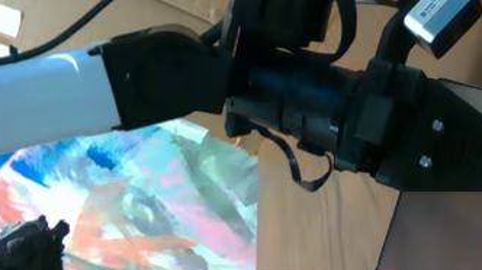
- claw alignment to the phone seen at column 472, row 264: right by 10.6 centimetres / down by 13.1 centimetres
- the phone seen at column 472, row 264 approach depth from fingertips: 11.9 centimetres
